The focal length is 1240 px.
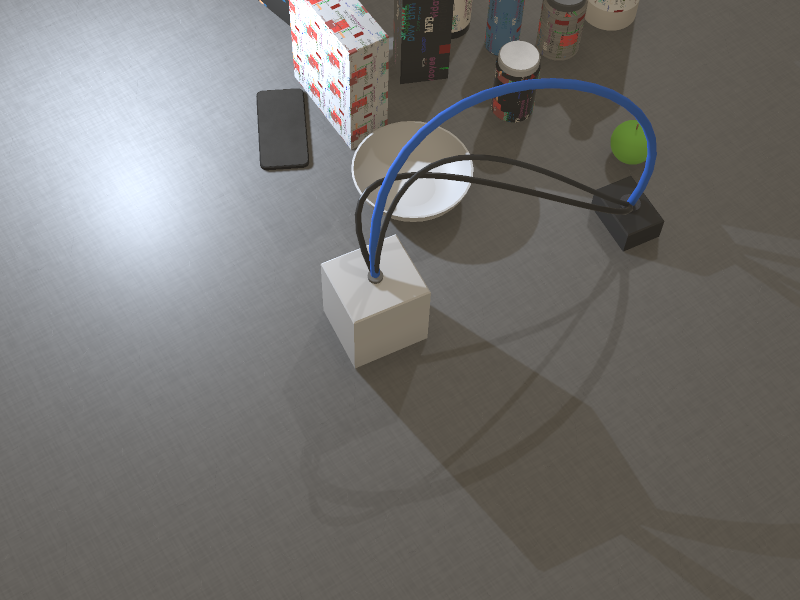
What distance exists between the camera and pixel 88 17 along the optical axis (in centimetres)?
195.2

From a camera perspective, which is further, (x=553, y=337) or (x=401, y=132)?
(x=401, y=132)

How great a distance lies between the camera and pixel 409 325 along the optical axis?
1602mm

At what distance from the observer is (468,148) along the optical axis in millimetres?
1829

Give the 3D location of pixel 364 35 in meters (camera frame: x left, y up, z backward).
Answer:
(0.048, 0.356, -1.669)

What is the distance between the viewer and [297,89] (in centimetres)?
187.1

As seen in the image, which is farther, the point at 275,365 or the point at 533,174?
the point at 533,174

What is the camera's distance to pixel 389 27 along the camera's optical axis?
1954 mm

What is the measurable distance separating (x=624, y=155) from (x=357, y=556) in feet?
2.30

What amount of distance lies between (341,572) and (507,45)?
0.79 metres

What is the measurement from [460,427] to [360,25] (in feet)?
1.83

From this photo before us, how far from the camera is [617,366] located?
1640 millimetres

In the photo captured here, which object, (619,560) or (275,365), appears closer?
(619,560)

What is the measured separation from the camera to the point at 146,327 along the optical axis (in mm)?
1657

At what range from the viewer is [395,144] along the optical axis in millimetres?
1804

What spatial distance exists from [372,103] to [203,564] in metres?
0.69

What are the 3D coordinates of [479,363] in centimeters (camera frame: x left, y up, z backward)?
(-10.5, -8.4, -163.8)
